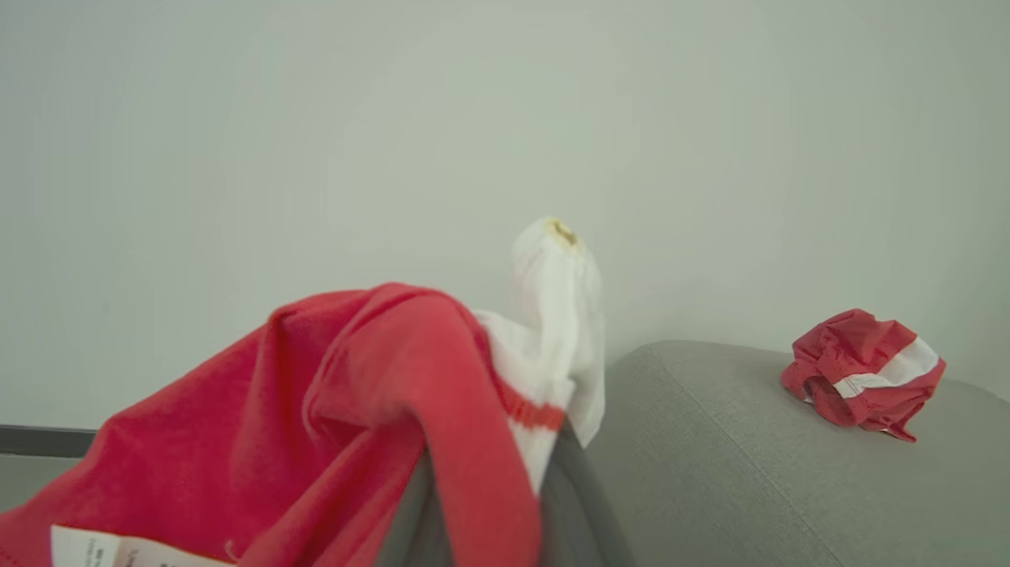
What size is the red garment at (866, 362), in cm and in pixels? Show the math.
Actual size ~ 12.5 cm
Opposite edges: (840, 425), (884, 321)
Apparent size = sqrt((884 - 840)**2 + (425 - 321)**2) = 113 px
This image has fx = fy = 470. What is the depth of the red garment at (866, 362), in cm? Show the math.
Distance = focal length * actual size / apparent size = 470 * 12.5 / 113 = 52.0 cm
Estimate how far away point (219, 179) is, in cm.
46.9
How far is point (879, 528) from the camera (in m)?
0.41
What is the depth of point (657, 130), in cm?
55.8
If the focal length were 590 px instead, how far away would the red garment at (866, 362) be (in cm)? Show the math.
Distance = focal length * actual size / apparent size = 590 * 12.5 / 113 = 65.3 cm
